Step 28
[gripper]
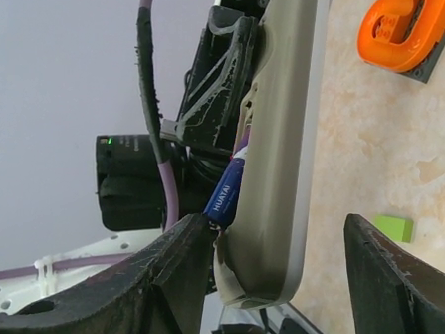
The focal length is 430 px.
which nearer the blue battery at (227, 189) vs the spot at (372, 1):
The blue battery at (227, 189)
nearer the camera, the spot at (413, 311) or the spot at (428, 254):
The spot at (413, 311)
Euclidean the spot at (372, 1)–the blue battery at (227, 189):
576 millimeters
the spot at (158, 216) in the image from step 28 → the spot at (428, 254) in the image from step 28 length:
286 millimeters
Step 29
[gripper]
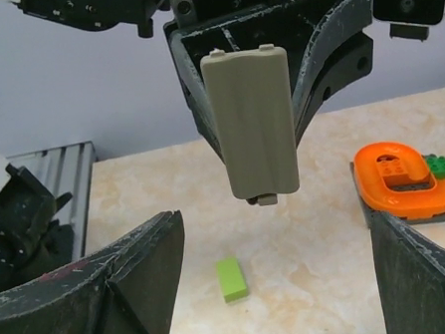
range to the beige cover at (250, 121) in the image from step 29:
145 millimeters
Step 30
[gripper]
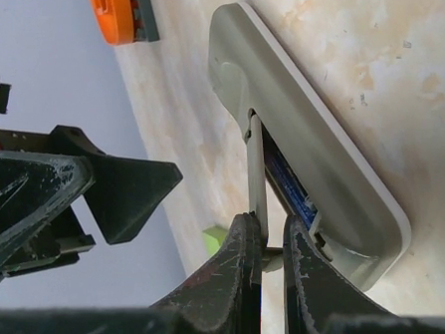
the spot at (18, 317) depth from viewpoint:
37 millimeters
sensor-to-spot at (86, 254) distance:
694 millimeters
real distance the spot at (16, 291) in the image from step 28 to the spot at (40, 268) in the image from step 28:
23 millimeters
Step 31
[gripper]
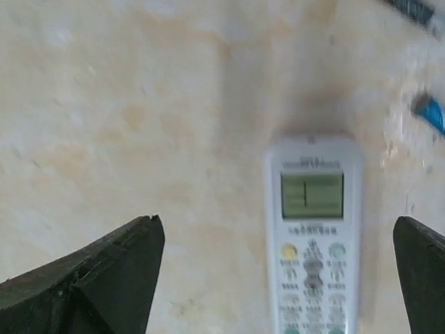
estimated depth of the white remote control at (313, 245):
220 millimeters
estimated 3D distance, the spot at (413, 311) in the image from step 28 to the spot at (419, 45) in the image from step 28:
475 millimeters
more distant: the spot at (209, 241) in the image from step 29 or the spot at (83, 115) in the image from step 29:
The spot at (83, 115) in the image from step 29
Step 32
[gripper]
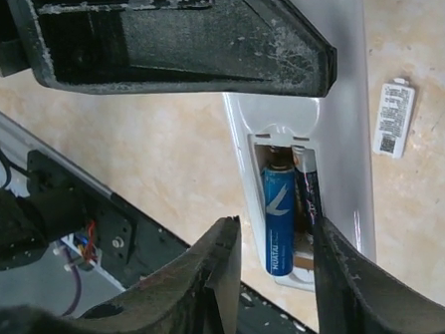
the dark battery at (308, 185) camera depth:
140 millimeters
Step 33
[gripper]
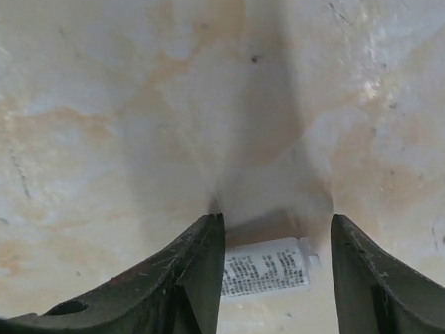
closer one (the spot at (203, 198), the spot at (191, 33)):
The spot at (191, 33)
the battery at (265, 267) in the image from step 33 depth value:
158 millimeters
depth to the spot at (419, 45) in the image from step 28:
470 millimeters
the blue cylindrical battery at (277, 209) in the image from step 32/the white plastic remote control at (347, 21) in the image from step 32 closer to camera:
The white plastic remote control
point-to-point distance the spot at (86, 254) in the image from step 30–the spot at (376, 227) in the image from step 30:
629 millimeters
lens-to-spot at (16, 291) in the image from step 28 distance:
359 millimeters
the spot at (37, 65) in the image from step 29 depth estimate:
684 millimeters
